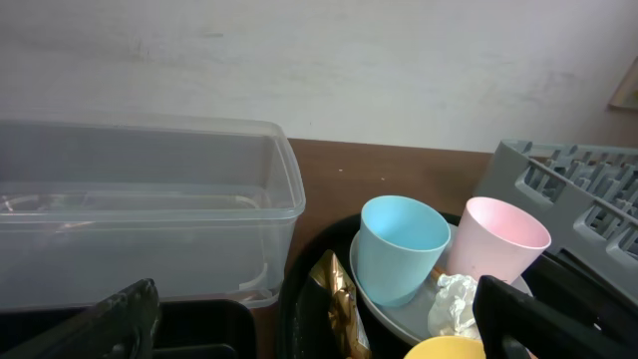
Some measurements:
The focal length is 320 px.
1. If the robot turns its camera a little to the right, does the pink cup move toward the middle of the view?
Yes.
2. If a laser pointer held at the shiny gold-brown wrapper put its dot on the pink cup, in which direction across the image was it shining, left or right?
Right.
